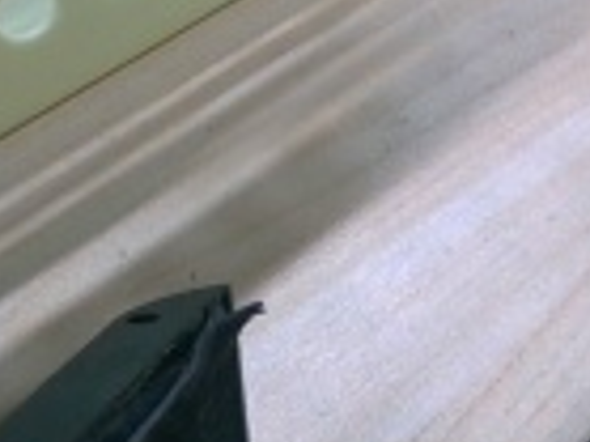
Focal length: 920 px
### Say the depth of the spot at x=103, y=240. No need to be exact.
15 centimeters

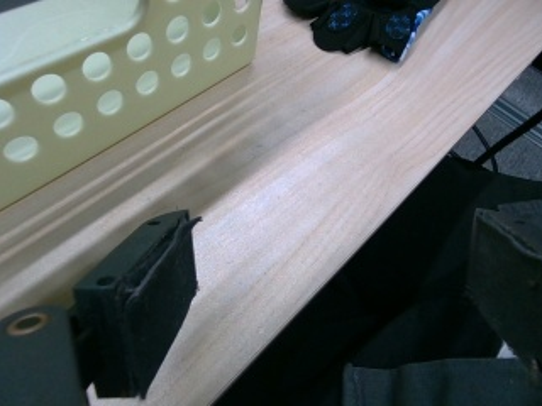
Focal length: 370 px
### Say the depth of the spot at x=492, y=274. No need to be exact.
8 centimeters

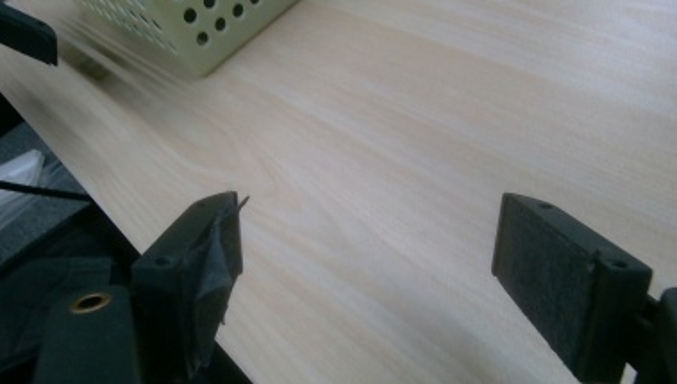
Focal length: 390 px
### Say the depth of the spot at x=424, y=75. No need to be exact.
21 centimeters

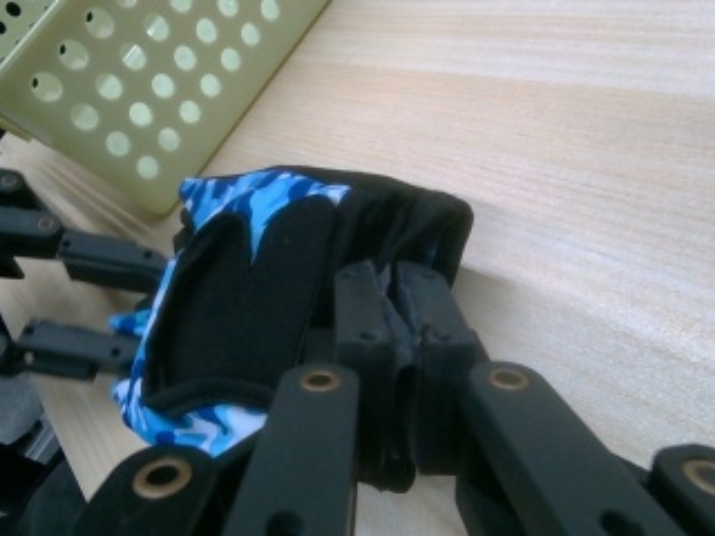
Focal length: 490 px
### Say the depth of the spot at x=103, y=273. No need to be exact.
17 centimeters

